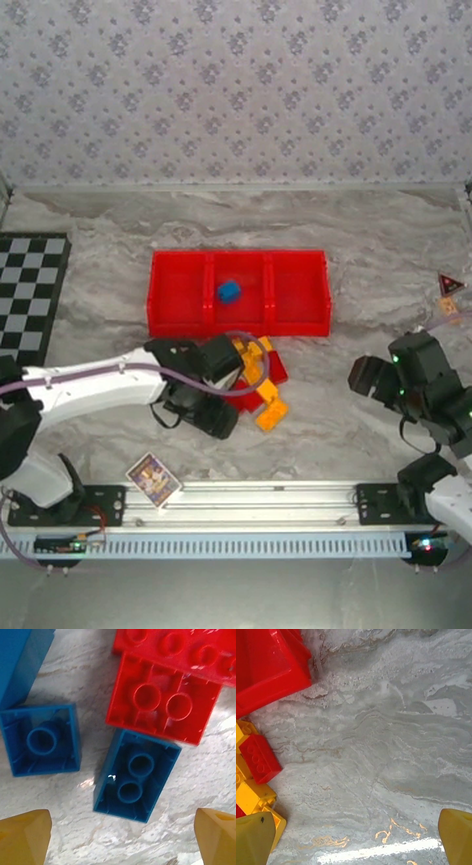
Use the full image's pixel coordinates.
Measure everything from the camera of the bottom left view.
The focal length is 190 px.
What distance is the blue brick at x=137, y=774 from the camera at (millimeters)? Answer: 100 mm
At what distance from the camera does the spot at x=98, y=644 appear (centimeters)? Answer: 9.7 cm
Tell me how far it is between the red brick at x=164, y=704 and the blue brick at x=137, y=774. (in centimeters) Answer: 3.7 cm
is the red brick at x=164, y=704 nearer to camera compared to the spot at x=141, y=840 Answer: Yes
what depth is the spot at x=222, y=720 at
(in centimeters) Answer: 11.7 cm
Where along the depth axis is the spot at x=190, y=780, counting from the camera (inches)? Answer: 5.1 in
